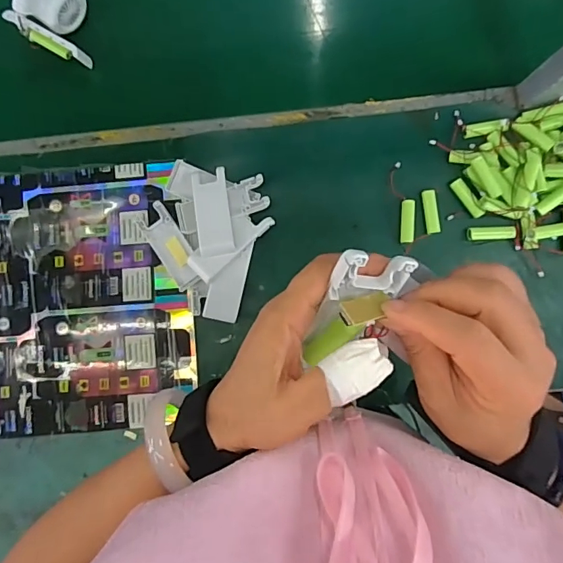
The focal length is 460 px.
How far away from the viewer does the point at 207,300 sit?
1.719 feet

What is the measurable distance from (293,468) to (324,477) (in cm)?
1.8

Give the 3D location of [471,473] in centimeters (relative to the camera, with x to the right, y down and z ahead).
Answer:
(10.6, 10.7, 26.3)

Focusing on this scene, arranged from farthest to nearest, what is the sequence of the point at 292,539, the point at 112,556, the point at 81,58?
the point at 81,58, the point at 292,539, the point at 112,556

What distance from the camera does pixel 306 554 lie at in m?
0.233

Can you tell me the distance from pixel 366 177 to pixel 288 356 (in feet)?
1.145

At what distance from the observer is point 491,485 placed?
259 millimetres

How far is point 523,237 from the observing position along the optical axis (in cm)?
52.8

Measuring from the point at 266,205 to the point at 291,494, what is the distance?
13.00 inches

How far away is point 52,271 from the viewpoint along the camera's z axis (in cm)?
54.2

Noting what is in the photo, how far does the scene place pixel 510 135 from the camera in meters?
0.532

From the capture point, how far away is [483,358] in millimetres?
223

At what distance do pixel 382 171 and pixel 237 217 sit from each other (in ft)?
0.584

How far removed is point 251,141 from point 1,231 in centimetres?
32.4

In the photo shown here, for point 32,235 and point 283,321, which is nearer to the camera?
point 283,321

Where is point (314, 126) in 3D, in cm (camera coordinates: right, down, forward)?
(3.9, -18.5, 54.7)

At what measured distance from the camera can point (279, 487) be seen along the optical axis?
0.249 m

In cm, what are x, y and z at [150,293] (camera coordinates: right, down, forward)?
(-15.6, 1.4, 53.9)

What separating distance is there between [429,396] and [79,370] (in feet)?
1.394

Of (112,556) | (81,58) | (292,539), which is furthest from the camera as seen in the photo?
(81,58)

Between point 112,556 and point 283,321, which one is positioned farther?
point 283,321

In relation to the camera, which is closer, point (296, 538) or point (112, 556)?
point (112, 556)

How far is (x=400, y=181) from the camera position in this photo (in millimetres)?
539
